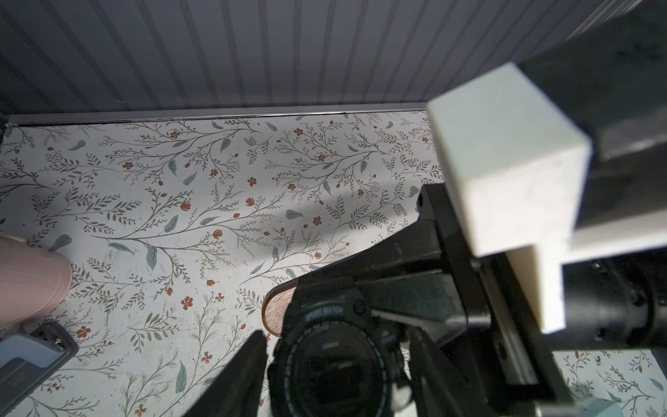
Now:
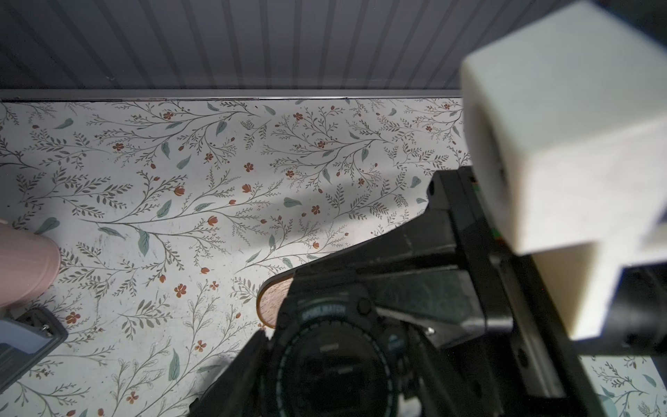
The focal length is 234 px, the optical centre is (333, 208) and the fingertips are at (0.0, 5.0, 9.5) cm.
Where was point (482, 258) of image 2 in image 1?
[464, 262]
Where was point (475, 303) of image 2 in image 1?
[457, 302]
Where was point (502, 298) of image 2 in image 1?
[481, 297]
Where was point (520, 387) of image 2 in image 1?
[501, 377]
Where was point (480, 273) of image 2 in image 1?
[461, 276]
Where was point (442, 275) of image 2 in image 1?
[428, 278]
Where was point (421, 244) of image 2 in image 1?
[410, 251]
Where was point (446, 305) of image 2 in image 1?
[432, 305]
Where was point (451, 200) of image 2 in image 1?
[436, 211]
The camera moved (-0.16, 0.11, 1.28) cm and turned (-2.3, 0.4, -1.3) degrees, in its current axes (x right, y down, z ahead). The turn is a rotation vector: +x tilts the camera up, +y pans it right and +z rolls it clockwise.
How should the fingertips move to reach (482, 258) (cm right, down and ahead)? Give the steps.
Match in image 1: (464, 262)
Lens distortion: small
Without the rotation = (464, 262) rotated by (2.3, -0.4, 1.3) degrees = (460, 255)
Shift in x = 460 - 482 = -22 px
Pixels from centre = 460 - 333 = 127 px
Depth = (focal length * move right - pixels from centre * move ahead) / shift = (234 * (-0.16) - 127 * 1.28) / (-22) = (-37.44 - 162.56) / (-22) = -200 / (-22) = 9.1 cm
Right of the camera = (x - centre x) * depth / focal length = (482 - 333) * 9.1 / 234 = 5.8 cm
Down from the camera = (y - centre y) * depth / focal length = (258 - 208) * 9.1 / 234 = 1.9 cm
Offset = (right, down, depth) - fingertips = (5.8, 1.9, 9.1) - (0.0, 5.0, 9.5) = (5.8, -3.1, -0.4) cm
Would closing now pinch that exact spot? no
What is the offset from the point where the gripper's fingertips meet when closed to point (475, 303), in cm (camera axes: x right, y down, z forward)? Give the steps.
Match in image 1: (457, 302)
Lens distortion: small
Without the rotation = (457, 302) rotated by (2.3, -0.4, 1.3) degrees = (451, 294)
Shift in x = 451 - 475 = -24 px
Pixels from centre = 451 - 333 = 118 px
Depth = (focal length * move right - pixels from centre * move ahead) / shift = (234 * (-0.16) - 118 * 1.28) / (-24) = (-37.44 - 151.04) / (-24) = -188.48 / (-24) = 7.9 cm
Right of the camera ≈ 4.8 cm
Down from the camera ≈ 3.0 cm
Offset = (right, down, depth) - fingertips = (4.8, 3.0, 7.9) - (0.0, 5.0, 9.5) = (4.8, -2.0, -1.6) cm
Would closing now pinch that exact spot? no
